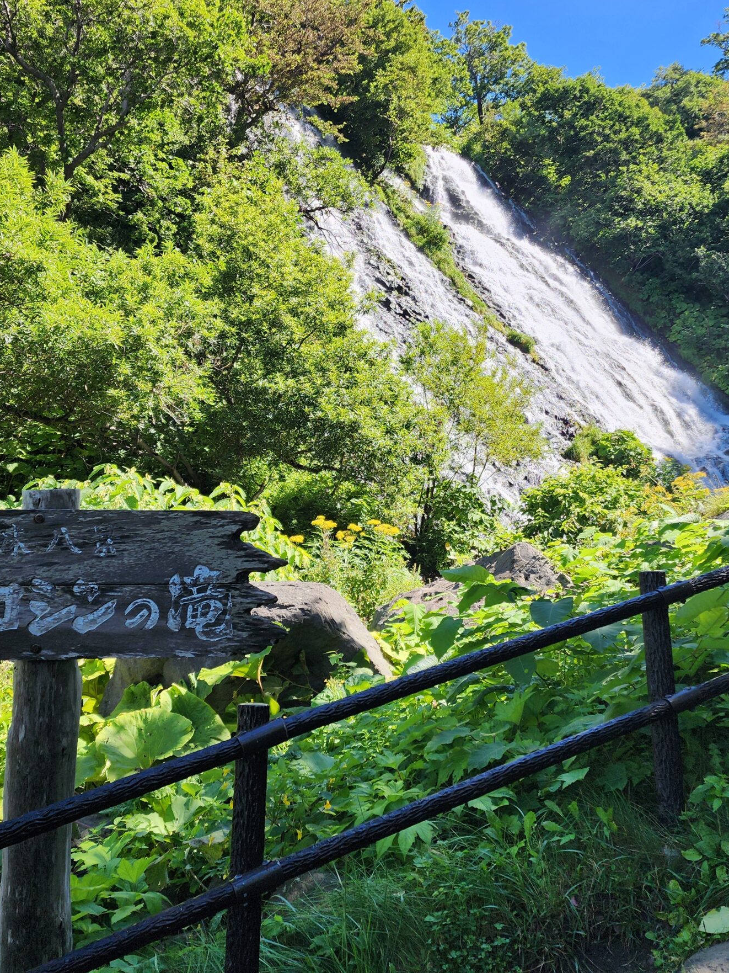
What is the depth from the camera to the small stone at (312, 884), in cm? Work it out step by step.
Opposite edges: (274, 896), (337, 874)
Actual size across the view ≈ 21.8 cm
Apparent size = √((337 - 274)² + (896 - 874)²) = 67 px
Focal length ≈ 750 px
Distance from the camera = focal length × actual size / apparent size = 750 × 21.8 / 67 = 244.0 cm
